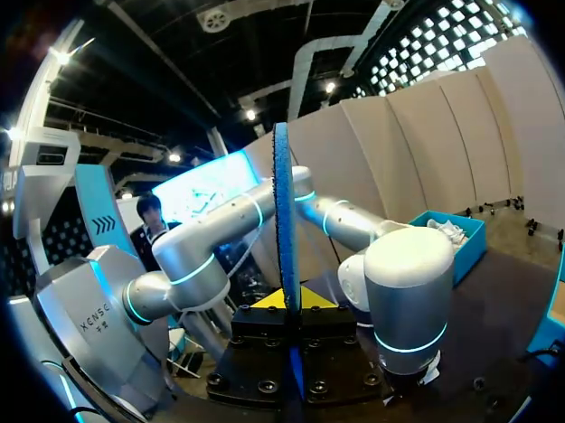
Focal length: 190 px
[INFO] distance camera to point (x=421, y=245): 0.13 m
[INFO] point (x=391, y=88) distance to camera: 3.56 m
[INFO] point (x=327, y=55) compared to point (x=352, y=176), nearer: point (x=352, y=176)
